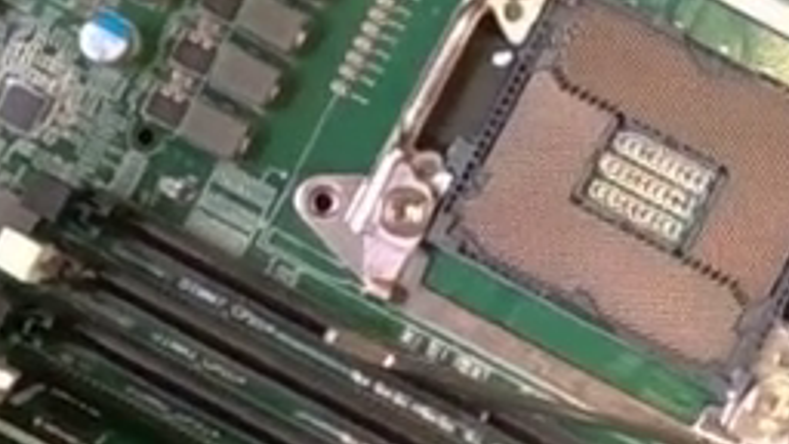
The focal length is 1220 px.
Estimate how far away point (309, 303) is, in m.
0.208
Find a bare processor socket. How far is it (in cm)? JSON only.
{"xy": [645, 174], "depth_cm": 20.6}
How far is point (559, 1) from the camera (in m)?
0.204
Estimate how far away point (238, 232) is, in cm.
21.0
